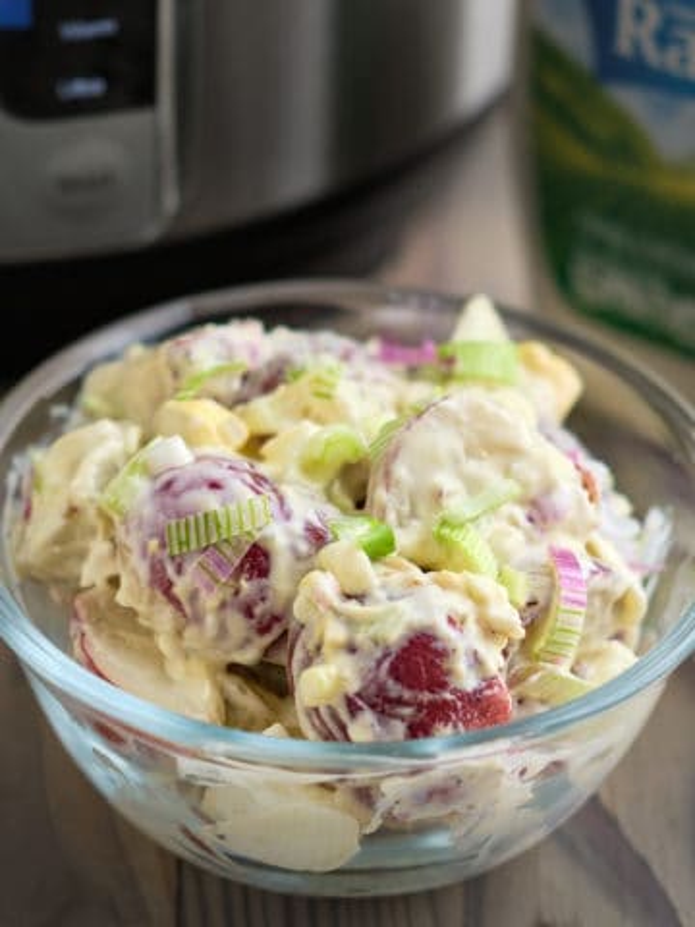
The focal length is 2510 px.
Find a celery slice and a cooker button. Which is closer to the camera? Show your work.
Celery slice: pixel (483, 360), depth ≈ 58.4 cm
Cooker button: pixel (87, 176), depth ≈ 66.3 cm
Compare the depths: 58.4 < 66.3
Answer: celery slice
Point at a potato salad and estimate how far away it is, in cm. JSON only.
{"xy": [340, 533], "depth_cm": 51.7}
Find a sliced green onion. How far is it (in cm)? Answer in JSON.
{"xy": [562, 611], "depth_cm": 51.8}
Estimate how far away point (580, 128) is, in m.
0.709
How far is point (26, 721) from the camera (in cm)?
59.4
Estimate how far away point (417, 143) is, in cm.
71.5
